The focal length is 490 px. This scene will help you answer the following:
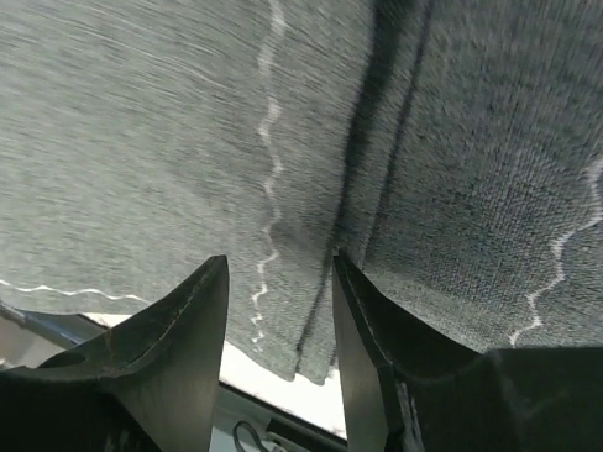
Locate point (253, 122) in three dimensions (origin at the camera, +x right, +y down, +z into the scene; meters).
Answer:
(-0.013, -0.027, 0.128)

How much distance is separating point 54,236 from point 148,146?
0.309 feet

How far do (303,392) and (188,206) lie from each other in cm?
15.4

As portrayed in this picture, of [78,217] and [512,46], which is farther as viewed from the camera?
[78,217]

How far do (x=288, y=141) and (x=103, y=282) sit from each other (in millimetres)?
152

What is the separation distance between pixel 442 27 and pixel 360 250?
76 mm

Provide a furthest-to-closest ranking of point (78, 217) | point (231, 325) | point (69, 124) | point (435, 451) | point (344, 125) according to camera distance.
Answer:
1. point (231, 325)
2. point (78, 217)
3. point (69, 124)
4. point (344, 125)
5. point (435, 451)

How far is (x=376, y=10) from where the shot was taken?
9.1cm

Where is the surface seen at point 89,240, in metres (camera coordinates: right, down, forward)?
(-0.094, 0.006, 0.215)

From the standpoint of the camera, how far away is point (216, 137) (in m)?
0.138

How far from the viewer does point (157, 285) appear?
0.744 feet

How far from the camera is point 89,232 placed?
0.211 meters

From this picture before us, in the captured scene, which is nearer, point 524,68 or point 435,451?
point 435,451

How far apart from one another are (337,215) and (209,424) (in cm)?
6.5

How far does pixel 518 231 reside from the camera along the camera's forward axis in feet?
0.382

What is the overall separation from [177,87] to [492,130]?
8.1cm

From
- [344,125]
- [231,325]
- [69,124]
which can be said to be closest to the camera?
[344,125]

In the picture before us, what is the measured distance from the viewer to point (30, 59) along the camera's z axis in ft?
0.487

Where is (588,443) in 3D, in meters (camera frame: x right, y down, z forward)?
(0.018, 0.014, 0.031)

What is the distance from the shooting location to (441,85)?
9.7 cm

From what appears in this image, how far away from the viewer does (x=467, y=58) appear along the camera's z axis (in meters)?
0.090

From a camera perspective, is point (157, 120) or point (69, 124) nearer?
point (157, 120)

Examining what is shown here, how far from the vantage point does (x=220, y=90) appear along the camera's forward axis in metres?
0.124
